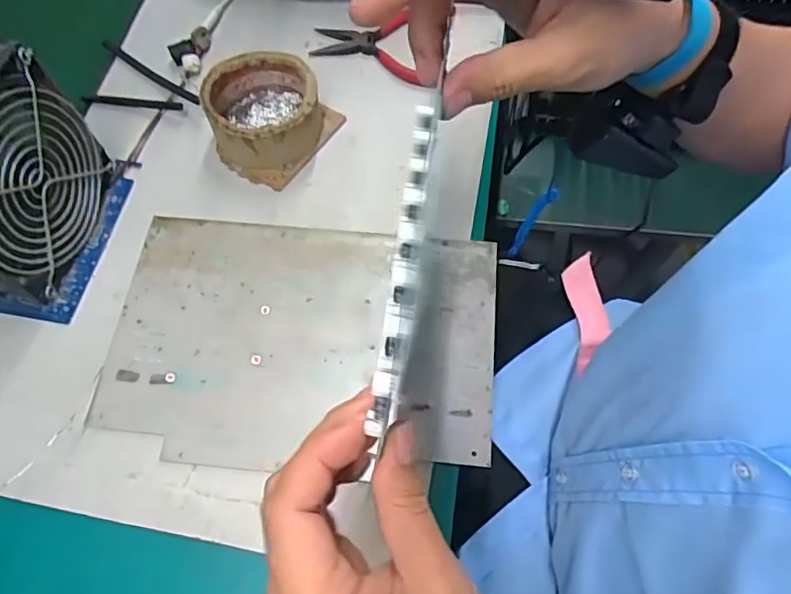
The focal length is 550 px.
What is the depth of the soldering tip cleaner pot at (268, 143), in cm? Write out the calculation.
Opposite edges: (212, 66), (312, 158)
Actual span ≈ 10.4 cm
Span in the image = sqrt((312 - 212)^2 + (158 - 66)^2) = 136 px
Depth = focal length * actual span / span in the image = 550 * 10.4 / 136 = 42.1 cm
